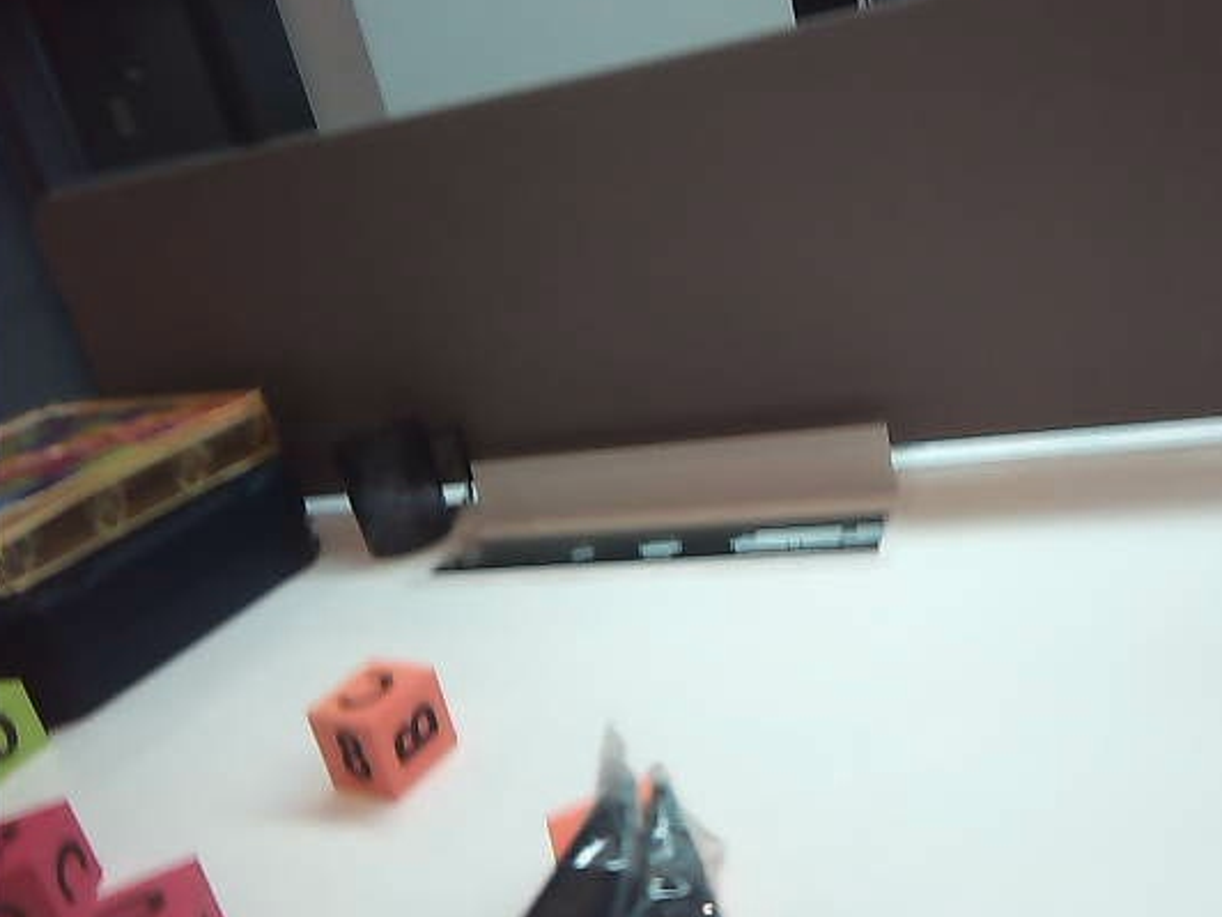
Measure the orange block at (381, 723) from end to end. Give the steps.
Physical span ≈ 7.4 cm
Edges: (360, 669), (408, 789)
Apparent span = √((408 − 360)² + (789 − 669)²) = 129 px
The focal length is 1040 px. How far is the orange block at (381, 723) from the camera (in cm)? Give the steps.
Distance = focal length × physical span / apparent span = 1040 × 7.4 / 129 = 59.7 cm
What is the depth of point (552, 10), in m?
1.772
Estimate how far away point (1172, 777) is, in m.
0.467
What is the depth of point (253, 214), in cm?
90.1
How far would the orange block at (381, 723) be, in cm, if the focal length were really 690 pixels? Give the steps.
Distance = focal length × physical span / apparent span = 690 × 7.4 / 129 = 39.6 cm
